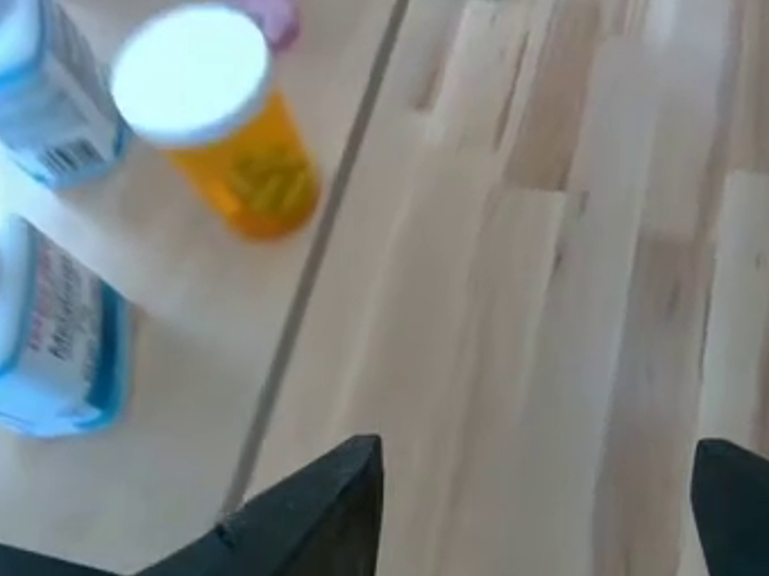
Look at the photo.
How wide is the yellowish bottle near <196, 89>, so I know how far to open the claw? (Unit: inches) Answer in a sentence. The span of the yellowish bottle near <196, 89> from edge to edge is 1.5 in.
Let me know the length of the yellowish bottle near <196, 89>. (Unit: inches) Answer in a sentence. Measured along its longest side, the yellowish bottle near <196, 89> is about 2.9 in.
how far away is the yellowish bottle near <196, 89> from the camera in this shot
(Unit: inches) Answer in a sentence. The camera depth at the yellowish bottle near <196, 89> is 8.1 in.
